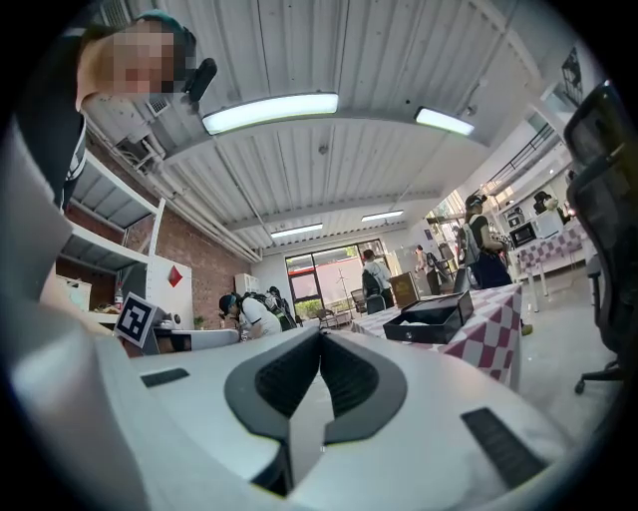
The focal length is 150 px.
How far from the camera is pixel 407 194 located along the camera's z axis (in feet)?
11.529

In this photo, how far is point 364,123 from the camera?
142.8 centimetres

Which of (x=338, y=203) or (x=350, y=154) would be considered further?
(x=338, y=203)

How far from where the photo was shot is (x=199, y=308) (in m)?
1.990

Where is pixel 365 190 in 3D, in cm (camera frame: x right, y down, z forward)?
(101.4, -134.2, 310.3)

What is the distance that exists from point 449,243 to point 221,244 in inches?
269.97

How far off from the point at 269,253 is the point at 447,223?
6.253 meters

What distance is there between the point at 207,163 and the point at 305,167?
1.453 m

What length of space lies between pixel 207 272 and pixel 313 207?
2.556 meters

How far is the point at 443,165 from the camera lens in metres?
2.504

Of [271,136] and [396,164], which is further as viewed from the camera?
[396,164]

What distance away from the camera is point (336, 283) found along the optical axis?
4.420 meters

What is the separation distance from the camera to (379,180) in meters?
2.843

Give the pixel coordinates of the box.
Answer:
(431, 322)

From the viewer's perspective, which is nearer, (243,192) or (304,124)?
(304,124)

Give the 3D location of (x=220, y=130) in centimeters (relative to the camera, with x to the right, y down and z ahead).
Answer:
(-91.9, -112.6, 102.1)

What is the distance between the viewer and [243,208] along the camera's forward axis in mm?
2768

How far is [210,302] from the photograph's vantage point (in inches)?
91.16
